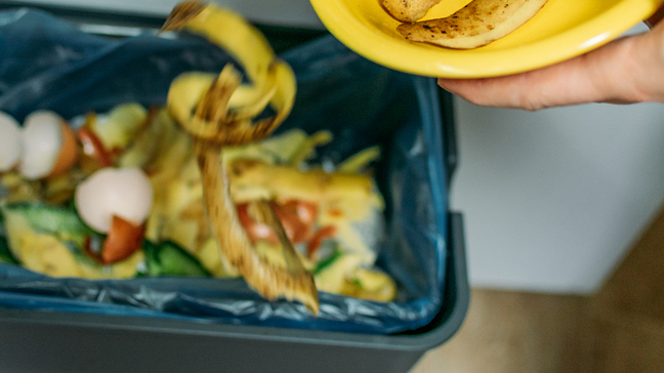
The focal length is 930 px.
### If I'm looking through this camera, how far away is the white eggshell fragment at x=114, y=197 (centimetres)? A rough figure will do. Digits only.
53

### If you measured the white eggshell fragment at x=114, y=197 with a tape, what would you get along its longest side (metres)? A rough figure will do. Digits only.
0.05

